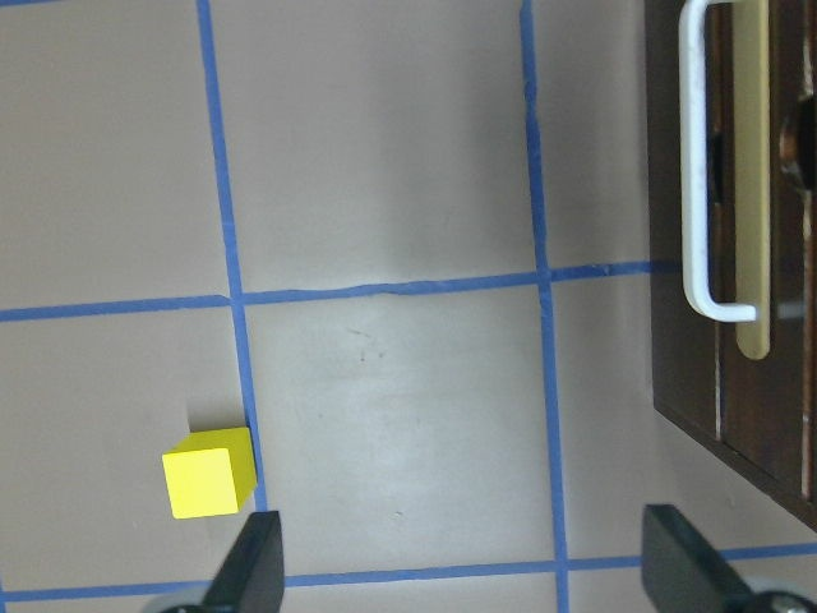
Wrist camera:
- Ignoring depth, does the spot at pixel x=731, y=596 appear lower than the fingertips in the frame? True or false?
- true
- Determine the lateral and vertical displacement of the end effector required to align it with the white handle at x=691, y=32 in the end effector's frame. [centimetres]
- right by 12.3 cm, up by 17.7 cm
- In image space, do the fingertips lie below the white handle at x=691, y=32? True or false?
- true
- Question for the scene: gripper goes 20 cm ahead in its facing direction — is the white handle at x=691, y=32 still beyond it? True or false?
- false
